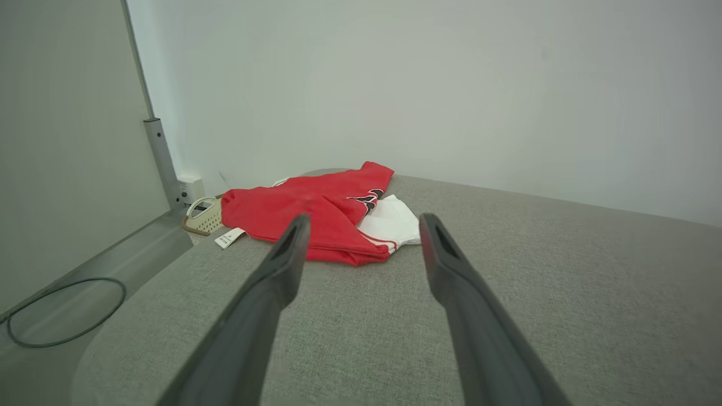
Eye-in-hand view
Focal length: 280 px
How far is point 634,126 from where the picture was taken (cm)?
50.9 centimeters
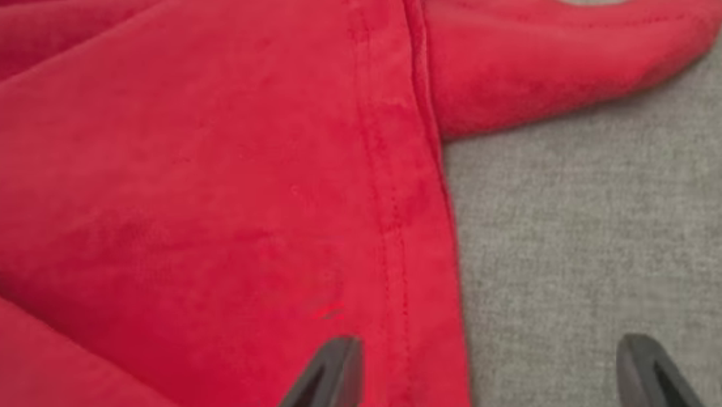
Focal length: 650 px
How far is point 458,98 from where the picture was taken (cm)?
17.5 centimeters
